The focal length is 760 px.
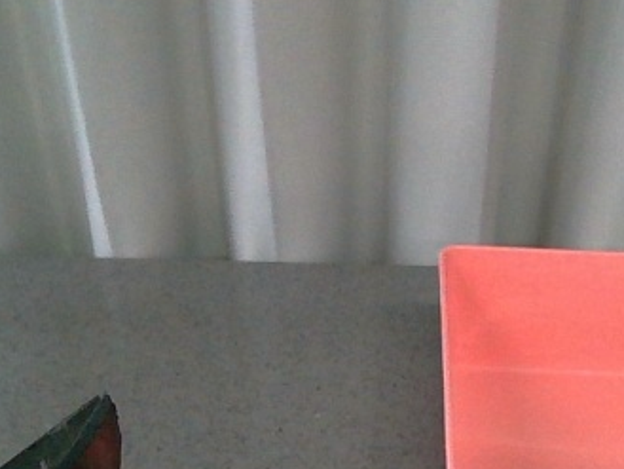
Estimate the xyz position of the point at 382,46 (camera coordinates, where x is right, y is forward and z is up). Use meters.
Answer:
(0.061, 0.648, 0.161)

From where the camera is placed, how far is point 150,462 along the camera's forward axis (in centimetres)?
50.3

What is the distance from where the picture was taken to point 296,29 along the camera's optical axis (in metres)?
0.63

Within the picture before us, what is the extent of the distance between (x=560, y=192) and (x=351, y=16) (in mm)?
249

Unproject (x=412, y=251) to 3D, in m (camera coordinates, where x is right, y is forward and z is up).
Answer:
(0.098, 0.728, -0.017)

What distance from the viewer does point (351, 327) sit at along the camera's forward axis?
63.1 centimetres

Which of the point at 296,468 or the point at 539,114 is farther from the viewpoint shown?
the point at 539,114

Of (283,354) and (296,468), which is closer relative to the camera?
(296,468)

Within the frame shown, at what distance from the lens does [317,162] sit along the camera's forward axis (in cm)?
69.2

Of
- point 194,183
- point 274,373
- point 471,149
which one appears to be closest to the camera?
point 274,373

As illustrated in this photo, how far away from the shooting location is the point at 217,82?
682 mm

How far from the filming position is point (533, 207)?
0.71m

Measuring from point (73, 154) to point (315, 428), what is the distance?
369 millimetres

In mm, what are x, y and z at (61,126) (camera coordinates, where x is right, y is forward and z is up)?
(-233, 722, 101)

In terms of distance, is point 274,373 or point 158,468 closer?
point 158,468

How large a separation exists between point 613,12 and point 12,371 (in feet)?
1.80

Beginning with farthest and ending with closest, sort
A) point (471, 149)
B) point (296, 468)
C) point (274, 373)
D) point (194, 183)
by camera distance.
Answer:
point (194, 183), point (471, 149), point (274, 373), point (296, 468)

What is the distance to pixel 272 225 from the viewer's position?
71.7 centimetres

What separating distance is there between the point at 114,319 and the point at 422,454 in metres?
0.30

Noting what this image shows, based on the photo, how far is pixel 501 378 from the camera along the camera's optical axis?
1.829 feet

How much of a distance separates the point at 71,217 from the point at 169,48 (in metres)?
0.21

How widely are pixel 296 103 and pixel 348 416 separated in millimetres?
276

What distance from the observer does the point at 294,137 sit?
2.208ft
